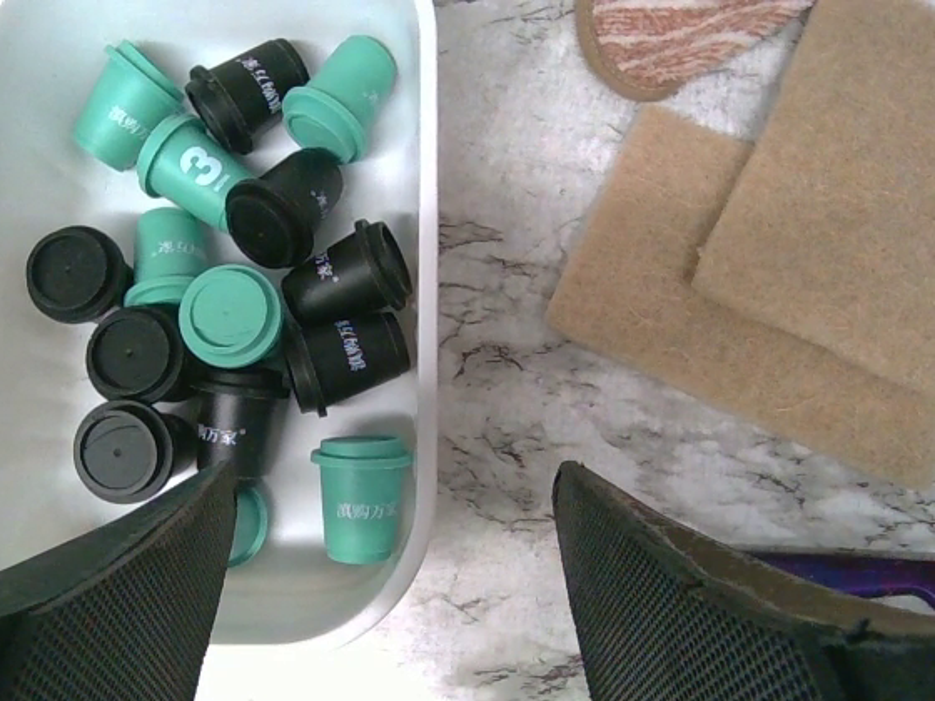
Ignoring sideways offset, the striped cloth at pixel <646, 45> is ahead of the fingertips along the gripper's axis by 19.5 centimetres.
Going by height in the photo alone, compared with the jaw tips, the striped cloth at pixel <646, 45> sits higher.
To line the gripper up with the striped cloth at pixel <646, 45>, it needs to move 10.2 centimetres to the right.
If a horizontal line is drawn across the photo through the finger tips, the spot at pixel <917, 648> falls below it.
